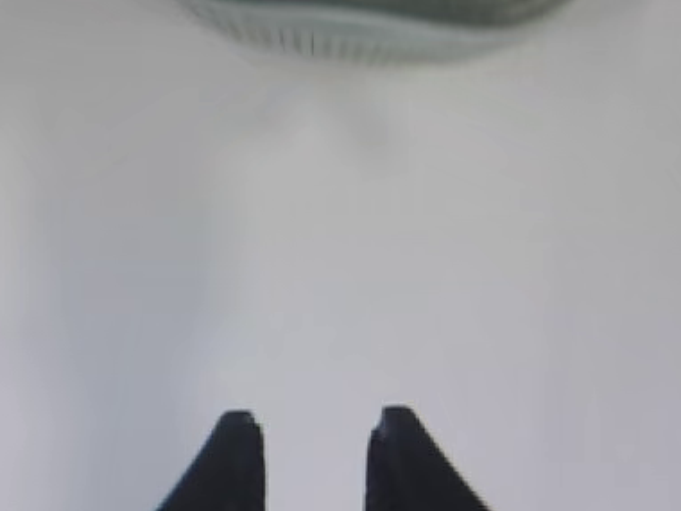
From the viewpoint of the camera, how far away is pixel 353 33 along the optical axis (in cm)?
27.4

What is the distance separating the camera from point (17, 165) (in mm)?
344

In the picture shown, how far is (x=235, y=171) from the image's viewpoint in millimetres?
348

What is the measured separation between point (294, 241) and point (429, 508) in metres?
0.260

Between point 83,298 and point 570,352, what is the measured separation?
192 millimetres

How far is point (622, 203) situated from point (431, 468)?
28.0cm

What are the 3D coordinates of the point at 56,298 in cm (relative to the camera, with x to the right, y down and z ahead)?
(-11.1, 1.7, 34.1)

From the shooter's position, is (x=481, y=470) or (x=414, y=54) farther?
(x=481, y=470)

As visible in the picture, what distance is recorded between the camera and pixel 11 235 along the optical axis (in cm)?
34.2

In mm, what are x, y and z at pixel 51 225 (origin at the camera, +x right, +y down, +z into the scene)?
(-114, -12, 343)

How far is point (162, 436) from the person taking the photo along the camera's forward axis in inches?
13.37

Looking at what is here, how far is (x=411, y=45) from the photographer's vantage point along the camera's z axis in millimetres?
280

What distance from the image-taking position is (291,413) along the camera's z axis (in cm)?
34.3

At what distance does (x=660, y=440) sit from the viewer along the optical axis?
13.76 inches

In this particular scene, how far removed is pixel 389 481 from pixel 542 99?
0.284m

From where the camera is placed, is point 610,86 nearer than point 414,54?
No

